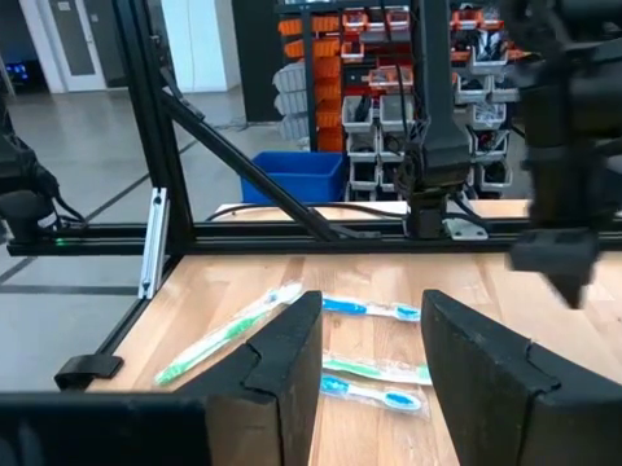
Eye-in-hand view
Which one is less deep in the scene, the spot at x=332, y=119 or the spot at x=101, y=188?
the spot at x=332, y=119

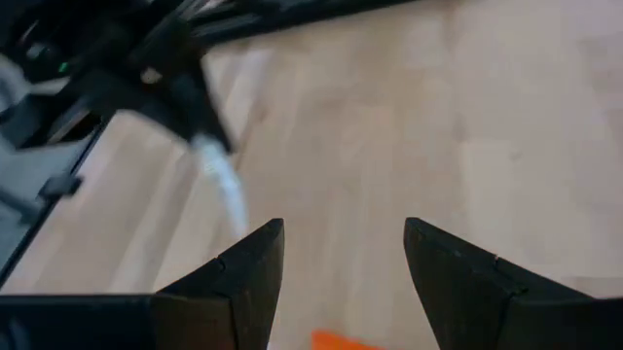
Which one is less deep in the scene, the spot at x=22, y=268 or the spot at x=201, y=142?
the spot at x=201, y=142

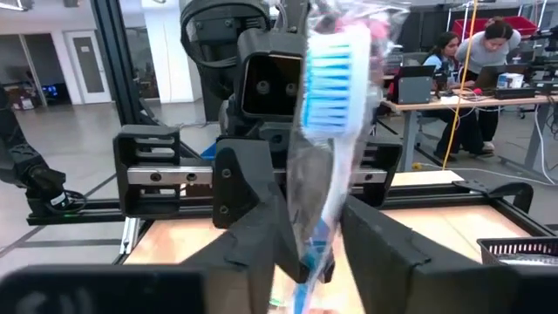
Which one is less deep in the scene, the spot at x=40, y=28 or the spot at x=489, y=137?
the spot at x=489, y=137

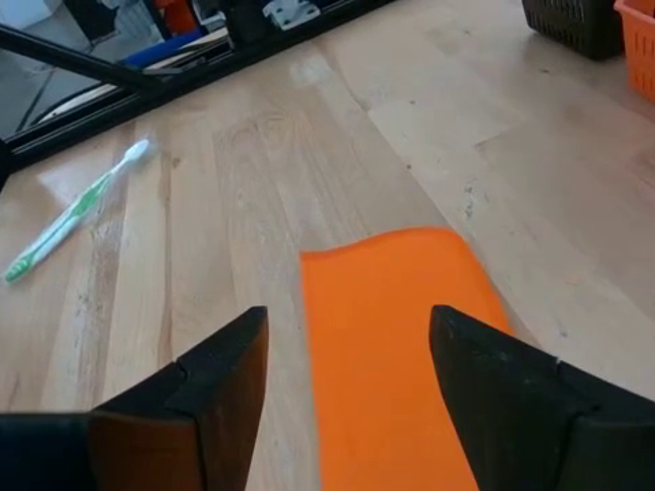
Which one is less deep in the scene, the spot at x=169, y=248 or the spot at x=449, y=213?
the spot at x=449, y=213

